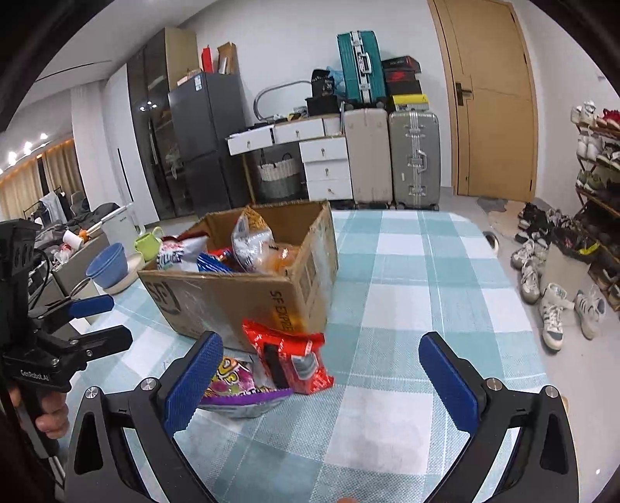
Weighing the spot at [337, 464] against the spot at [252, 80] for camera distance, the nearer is the spot at [337, 464].
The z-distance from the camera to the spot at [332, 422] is 186 mm.
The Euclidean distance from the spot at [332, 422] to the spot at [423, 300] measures 203 mm.
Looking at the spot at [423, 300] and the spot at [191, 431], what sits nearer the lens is the spot at [191, 431].
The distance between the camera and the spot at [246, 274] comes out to 198 mm.
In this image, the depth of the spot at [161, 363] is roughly 273 mm.
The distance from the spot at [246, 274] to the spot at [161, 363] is 232 mm.
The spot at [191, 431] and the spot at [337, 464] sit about 153 mm from each other.
